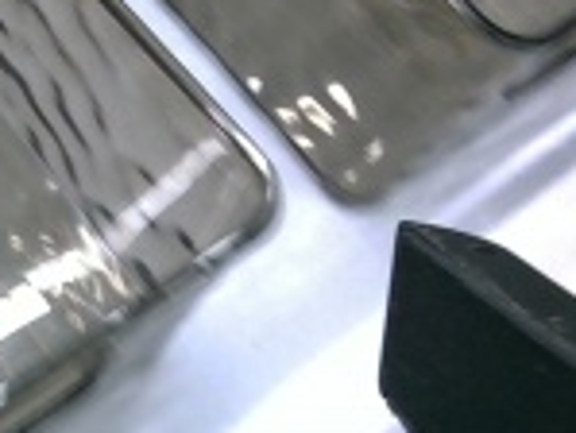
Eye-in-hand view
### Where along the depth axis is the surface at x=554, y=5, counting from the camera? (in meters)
Its depth is about 0.296m.

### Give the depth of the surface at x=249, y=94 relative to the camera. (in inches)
Maybe 9.6in.

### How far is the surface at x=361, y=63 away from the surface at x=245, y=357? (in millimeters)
Approximately 75mm.

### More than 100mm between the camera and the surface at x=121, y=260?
Yes

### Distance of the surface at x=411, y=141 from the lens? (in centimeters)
That's 20.6cm.

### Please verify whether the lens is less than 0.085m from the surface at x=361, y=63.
No

